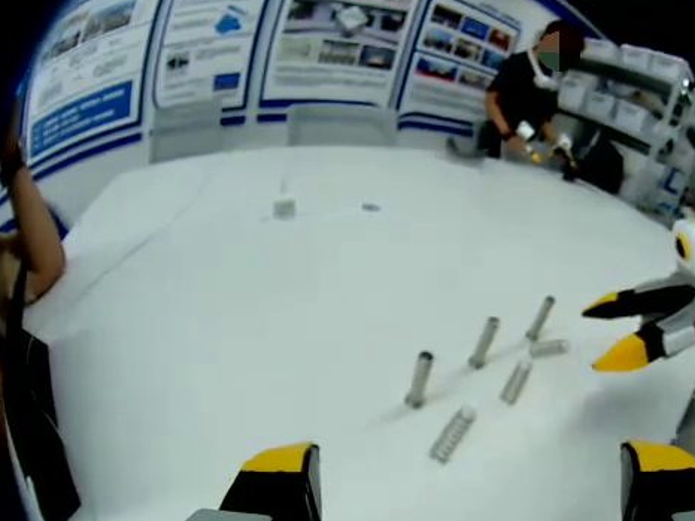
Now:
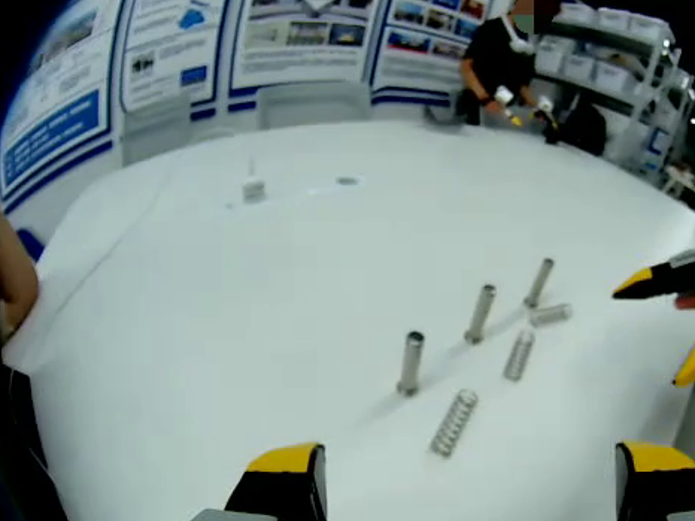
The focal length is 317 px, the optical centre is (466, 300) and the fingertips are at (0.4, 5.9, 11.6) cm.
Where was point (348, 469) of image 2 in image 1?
[355, 466]
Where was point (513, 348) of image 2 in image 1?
[512, 375]
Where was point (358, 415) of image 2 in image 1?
[367, 421]
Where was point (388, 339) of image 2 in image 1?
[400, 357]
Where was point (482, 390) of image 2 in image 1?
[481, 409]
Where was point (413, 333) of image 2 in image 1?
[424, 353]
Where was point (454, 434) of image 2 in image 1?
[451, 444]
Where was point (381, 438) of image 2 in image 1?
[387, 442]
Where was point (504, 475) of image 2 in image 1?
[495, 484]
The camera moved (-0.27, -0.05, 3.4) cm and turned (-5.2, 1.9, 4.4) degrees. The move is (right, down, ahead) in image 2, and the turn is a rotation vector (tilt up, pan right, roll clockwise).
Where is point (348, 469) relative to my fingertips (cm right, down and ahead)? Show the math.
Match in image 1: (355, 466)
Lens distortion: large, but it mostly cancels out here
Without the rotation = (355, 466) rotated by (5.2, -1.9, -4.4) degrees = (360, 441)
Shift in y = 441 - 469 = -28 px
Pixels from centre = 441 - 300 = 141 px
Depth = (focal length * move down - pixels from centre * move ahead) / shift = (317 * (-0.05) - 141 * 3.4) / (-28) = (-15.85 - 479.4) / (-28) = -495.25 / (-28) = 17.7 cm
Right of the camera ≈ -7.8 cm
Down from the camera ≈ 11.1 cm
From the fingertips = (right, down, depth) - fingertips = (-7.8, 11.1, 17.7) - (0.4, 5.9, 11.6) = (-8.2, 5.2, 6.1) cm
Would the fingertips close on that exact spot? no
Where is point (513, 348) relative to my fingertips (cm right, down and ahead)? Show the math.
Match in image 1: (512, 375)
Lens distortion: small
Without the rotation = (512, 375) rotated by (5.2, -1.9, -4.4) degrees = (505, 342)
Shift in x = 505 - 513 = -8 px, too small to triangulate
Depth by eye ≈ 28.0 cm
Right of the camera ≈ 4.3 cm
Down from the camera ≈ 4.3 cm
From the fingertips = (right, down, depth) - fingertips = (4.3, 4.3, 28.0) - (0.4, 5.9, 11.6) = (3.9, -1.6, 16.4) cm
Would the fingertips close on that exact spot? no
